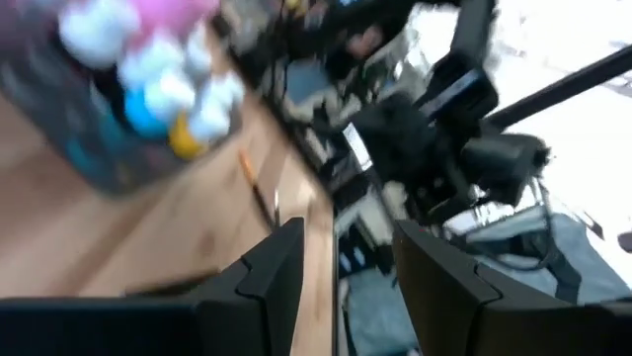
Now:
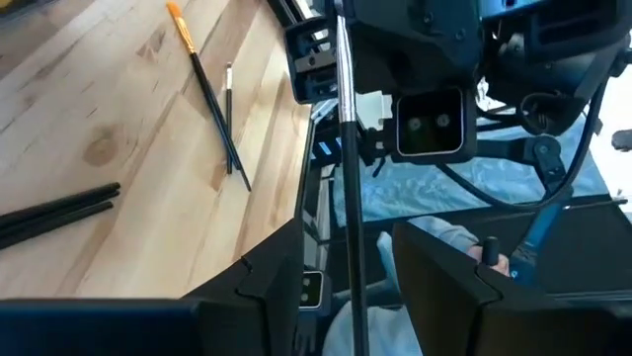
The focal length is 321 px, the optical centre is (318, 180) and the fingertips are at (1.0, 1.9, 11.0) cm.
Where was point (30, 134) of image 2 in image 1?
[173, 233]
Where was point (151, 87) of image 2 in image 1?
[231, 206]
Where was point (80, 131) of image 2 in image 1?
[196, 232]
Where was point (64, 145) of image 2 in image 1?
[189, 241]
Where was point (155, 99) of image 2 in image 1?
[234, 213]
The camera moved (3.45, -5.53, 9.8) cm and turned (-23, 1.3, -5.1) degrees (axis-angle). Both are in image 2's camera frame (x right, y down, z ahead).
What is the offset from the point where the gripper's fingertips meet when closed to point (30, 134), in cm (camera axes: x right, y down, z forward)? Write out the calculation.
In image 1: (173, 233)
Lens distortion: small
Corrected for the turn = (173, 233) rotated by (23, -1.3, 5.1) degrees = (162, 88)
Shift in x = 162 - 30 = 132 px
Pixels from centre = 162 - 318 = -156 px
Depth = (focal length × move right - pixels from centre × move ahead) / shift = (321 × 3.45 - (-156) × 9.8) / 132 = (1107.45 - (-1528.8)) / 132 = 2636.25 / 132 = 20.0 cm
Right of the camera ≈ -18.2 cm
Down from the camera ≈ -2.9 cm
Offset = (right, down, depth) - fingertips = (-18.2, -2.9, 20.0) - (1.0, 1.9, 11.0) = (-19.2, -4.8, 9.0) cm
Between the fingers? no
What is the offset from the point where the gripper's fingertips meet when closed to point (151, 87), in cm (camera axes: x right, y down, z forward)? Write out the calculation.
In image 1: (231, 206)
Lens distortion: small
Corrected for the turn = (231, 206) rotated by (23, -1.3, 5.1) degrees = (222, 64)
Shift in x = 222 - 151 = 71 px
Pixels from centre = 222 - 318 = -96 px
Depth = (focal length × move right - pixels from centre × move ahead) / shift = (321 × 3.45 - (-96) × 9.8) / 71 = (1107.45 - (-940.8)) / 71 = 2048.25 / 71 = 28.8 cm
Right of the camera = (x - centre x) × depth / focal length = (151 - 318) × 28.8 / 321 = -15.0 cm
Down from the camera = (y - centre y) × depth / focal length = (87 - 180) × 28.8 / 321 = -8.3 cm
Offset = (right, down, depth) - fingertips = (-15.0, -8.3, 28.8) - (1.0, 1.9, 11.0) = (-16.0, -10.2, 17.8) cm
Between the fingers? no
